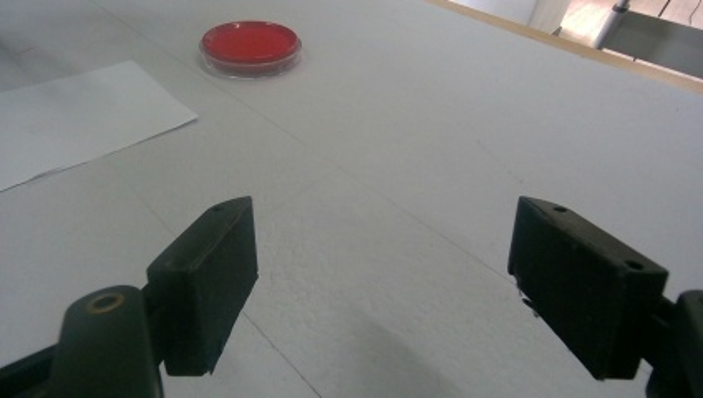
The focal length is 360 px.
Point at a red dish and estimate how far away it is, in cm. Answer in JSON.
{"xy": [249, 48], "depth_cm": 28.1}
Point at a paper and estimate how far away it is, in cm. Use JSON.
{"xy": [73, 118], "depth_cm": 22.3}
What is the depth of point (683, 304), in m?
0.061
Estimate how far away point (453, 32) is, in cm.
36.8
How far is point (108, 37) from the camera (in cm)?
30.5
